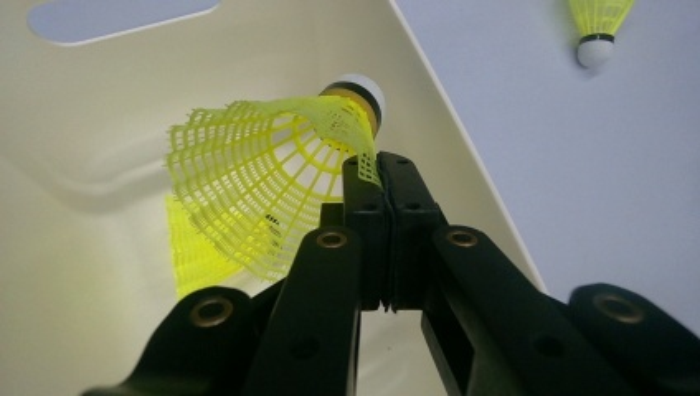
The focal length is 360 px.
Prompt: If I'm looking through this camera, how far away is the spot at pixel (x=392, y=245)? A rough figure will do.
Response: 9 cm

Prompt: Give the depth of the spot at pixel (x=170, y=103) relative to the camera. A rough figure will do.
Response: 23 cm

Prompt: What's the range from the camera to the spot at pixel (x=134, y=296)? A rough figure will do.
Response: 22 cm

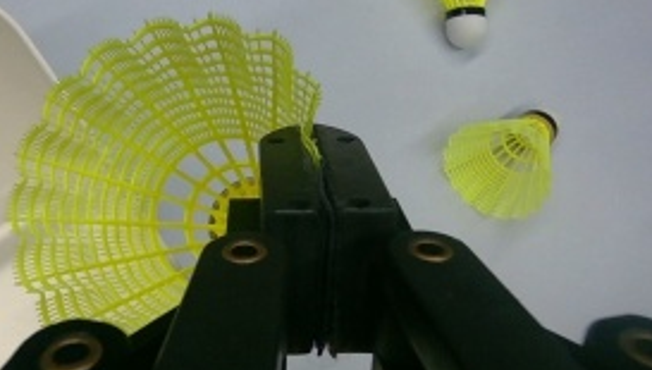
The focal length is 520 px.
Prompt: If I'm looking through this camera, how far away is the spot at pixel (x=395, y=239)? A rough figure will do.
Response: 8 cm

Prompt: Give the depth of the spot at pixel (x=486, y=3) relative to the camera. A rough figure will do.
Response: 40 cm

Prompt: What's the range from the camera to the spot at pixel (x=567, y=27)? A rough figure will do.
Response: 41 cm

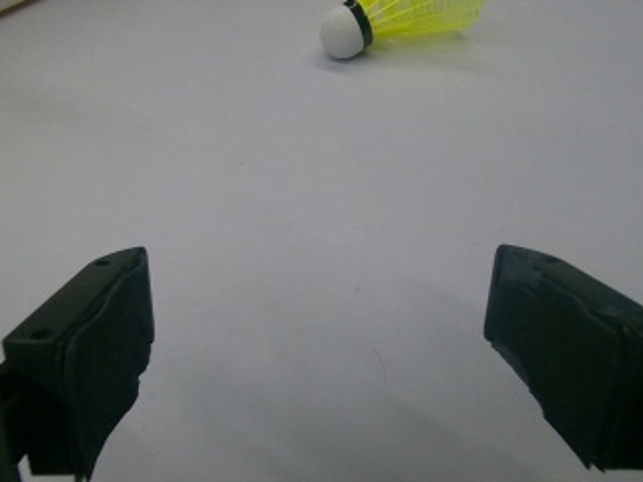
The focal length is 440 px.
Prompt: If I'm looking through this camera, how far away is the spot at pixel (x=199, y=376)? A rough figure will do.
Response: 13 cm

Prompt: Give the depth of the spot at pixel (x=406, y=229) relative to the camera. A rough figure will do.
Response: 17 cm

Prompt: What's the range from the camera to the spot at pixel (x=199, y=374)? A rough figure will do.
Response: 13 cm

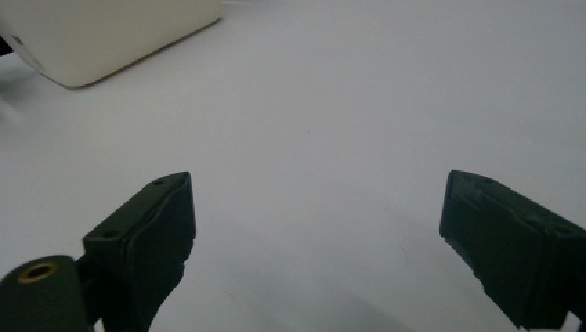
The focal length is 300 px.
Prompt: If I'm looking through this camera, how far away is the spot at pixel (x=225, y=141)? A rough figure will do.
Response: 23 cm

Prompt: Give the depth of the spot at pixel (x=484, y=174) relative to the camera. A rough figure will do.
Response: 17 cm

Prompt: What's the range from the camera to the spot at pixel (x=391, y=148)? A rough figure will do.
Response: 19 cm

